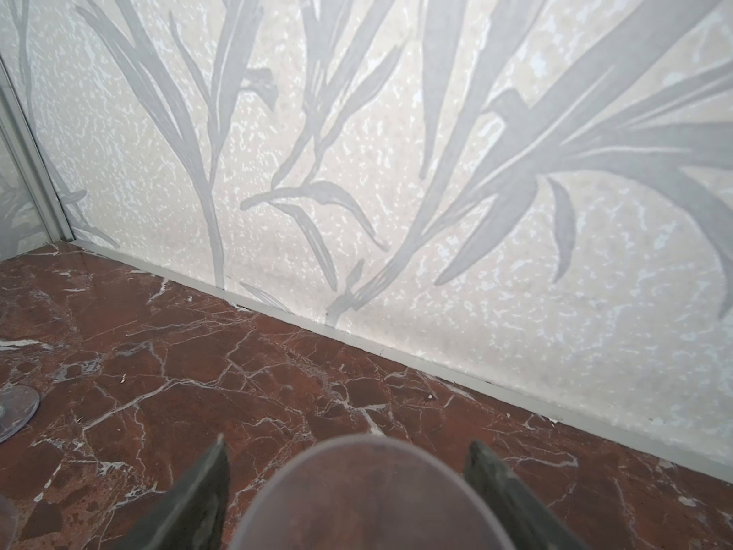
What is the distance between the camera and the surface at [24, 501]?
22.0 centimeters
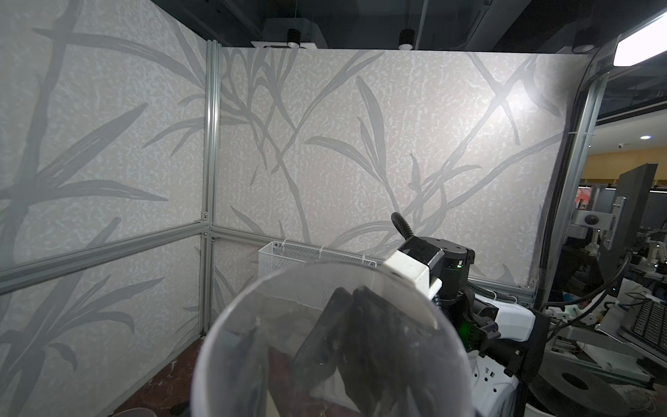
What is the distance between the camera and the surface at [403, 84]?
64.7 centimeters
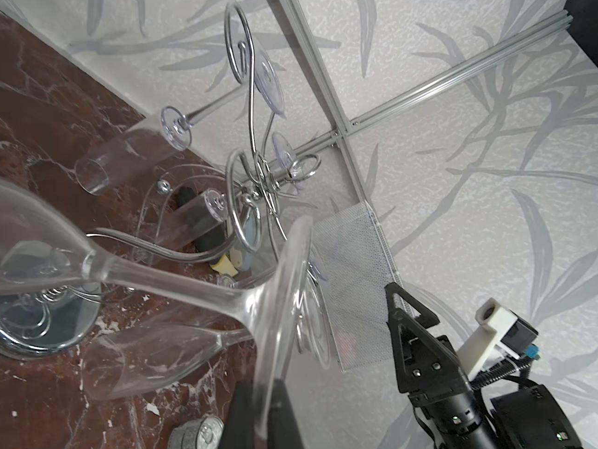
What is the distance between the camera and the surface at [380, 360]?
75.1 centimeters
